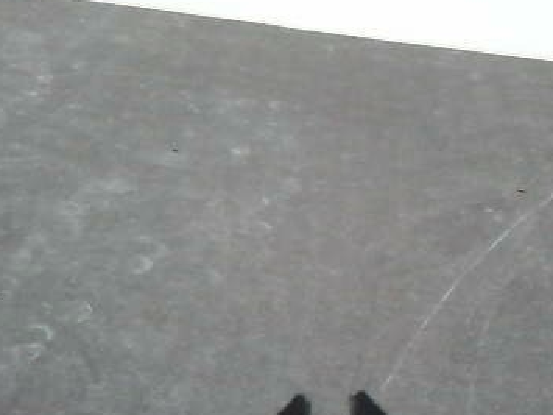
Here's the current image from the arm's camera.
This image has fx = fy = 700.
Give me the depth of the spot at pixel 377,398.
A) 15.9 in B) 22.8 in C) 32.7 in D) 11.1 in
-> D
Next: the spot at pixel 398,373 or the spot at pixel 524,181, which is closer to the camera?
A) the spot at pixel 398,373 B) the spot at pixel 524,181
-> A
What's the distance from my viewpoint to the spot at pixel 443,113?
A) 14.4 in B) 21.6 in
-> B
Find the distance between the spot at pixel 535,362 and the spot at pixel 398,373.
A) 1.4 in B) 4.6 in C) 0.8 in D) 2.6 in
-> D
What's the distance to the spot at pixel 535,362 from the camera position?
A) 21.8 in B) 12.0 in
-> B
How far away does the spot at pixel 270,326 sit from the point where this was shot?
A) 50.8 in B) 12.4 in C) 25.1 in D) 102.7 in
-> B
